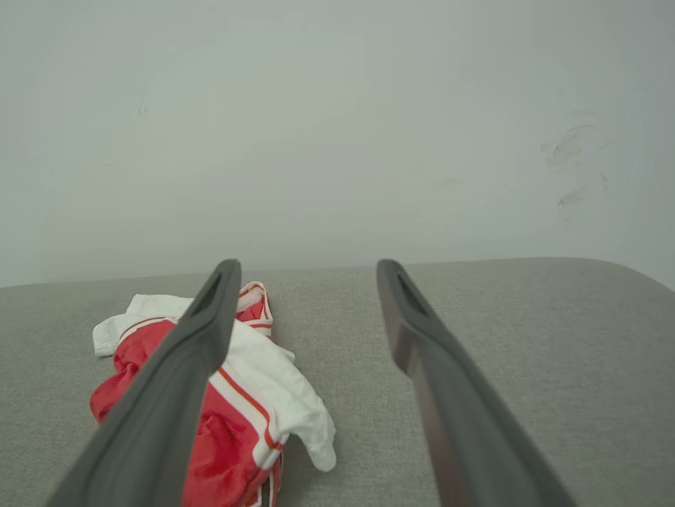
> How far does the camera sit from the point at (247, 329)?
27 centimetres, roughly.
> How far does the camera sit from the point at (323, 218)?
67 centimetres, roughly.
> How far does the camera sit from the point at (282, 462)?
22 centimetres, roughly.
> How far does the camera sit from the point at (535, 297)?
39 centimetres, roughly.
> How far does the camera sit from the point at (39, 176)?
66 centimetres, roughly.
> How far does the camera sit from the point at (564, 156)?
61 centimetres, roughly.
